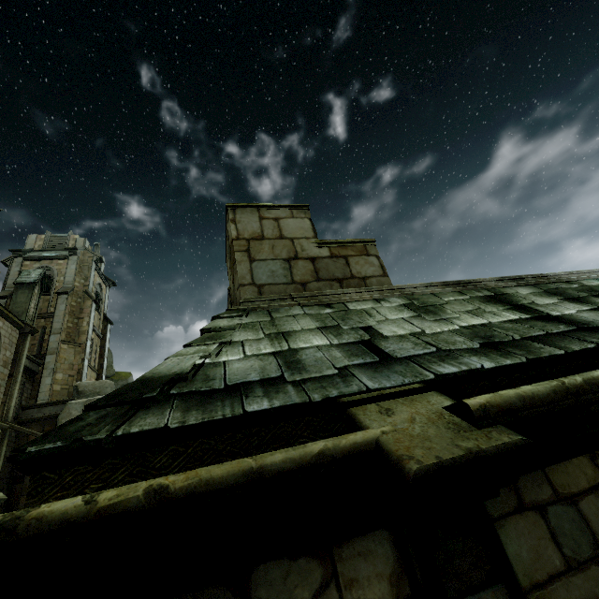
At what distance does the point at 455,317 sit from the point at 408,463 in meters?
2.39

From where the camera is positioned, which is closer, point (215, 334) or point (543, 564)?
point (543, 564)

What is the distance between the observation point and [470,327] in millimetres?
3115

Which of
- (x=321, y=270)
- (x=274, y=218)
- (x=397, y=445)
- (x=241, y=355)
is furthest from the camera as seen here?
(x=274, y=218)

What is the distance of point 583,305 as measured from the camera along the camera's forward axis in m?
3.77

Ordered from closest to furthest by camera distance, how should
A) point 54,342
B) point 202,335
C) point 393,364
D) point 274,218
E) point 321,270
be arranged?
1. point 393,364
2. point 202,335
3. point 321,270
4. point 274,218
5. point 54,342

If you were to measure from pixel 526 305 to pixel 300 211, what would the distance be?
3.39 meters

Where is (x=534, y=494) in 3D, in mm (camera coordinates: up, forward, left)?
(-1119, 1717, -1349)

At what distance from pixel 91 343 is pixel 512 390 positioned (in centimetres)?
3205

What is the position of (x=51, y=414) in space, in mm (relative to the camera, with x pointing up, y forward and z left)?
(-7758, 20266, 16751)

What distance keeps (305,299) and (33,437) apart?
82.8 feet

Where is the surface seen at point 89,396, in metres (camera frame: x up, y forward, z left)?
(-7.11, 21.97, 15.41)

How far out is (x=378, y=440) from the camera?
5.15ft

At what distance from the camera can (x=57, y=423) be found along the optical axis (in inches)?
778

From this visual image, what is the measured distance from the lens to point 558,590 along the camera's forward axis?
4.89 ft

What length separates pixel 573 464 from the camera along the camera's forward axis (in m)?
1.86

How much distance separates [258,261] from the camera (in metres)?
4.14

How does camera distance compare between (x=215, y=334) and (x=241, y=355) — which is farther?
(x=215, y=334)

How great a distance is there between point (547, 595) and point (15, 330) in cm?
2708

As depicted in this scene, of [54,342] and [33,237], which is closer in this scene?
[54,342]

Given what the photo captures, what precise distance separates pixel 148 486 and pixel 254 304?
7.60 feet

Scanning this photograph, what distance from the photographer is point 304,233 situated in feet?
15.1

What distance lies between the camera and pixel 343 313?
337 centimetres
